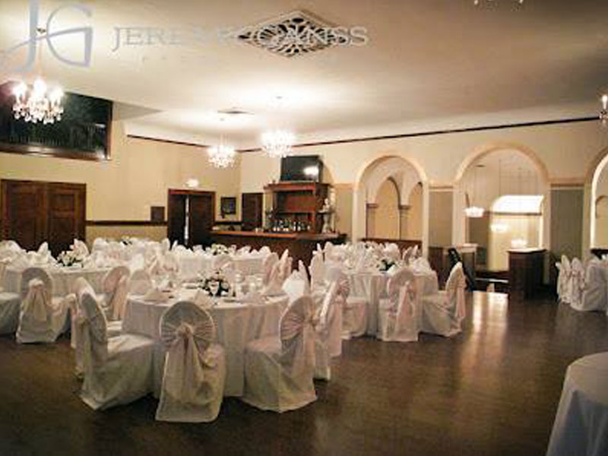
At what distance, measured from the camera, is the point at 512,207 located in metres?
18.6

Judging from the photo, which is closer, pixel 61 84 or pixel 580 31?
pixel 580 31

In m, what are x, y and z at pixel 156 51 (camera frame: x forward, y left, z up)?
(6.92, 2.00, 2.40)

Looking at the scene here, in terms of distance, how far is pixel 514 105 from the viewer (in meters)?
9.95

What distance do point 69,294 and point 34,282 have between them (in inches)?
27.0

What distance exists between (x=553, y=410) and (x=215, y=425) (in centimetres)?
268

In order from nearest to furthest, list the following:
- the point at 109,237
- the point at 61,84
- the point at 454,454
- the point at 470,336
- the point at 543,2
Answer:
the point at 454,454, the point at 543,2, the point at 470,336, the point at 61,84, the point at 109,237

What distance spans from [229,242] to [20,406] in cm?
1016

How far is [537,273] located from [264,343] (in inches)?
311

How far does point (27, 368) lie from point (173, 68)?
4.78 m

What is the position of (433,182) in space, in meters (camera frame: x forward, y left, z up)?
(11.88, -3.01, 1.07)

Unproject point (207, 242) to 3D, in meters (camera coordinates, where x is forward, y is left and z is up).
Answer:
(14.69, 2.79, -0.40)

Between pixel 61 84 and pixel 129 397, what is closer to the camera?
pixel 129 397

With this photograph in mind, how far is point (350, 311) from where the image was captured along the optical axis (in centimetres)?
639

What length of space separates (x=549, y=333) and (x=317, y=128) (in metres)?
8.14

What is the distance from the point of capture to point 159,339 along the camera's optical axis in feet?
13.5

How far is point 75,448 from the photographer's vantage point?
3283mm

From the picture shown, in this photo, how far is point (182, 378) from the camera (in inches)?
147

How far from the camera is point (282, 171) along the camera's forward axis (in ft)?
47.1

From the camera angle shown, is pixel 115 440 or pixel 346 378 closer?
pixel 115 440

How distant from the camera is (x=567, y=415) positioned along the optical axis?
2225 millimetres

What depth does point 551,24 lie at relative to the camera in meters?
5.68

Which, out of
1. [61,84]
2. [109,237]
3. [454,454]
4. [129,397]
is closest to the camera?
[454,454]
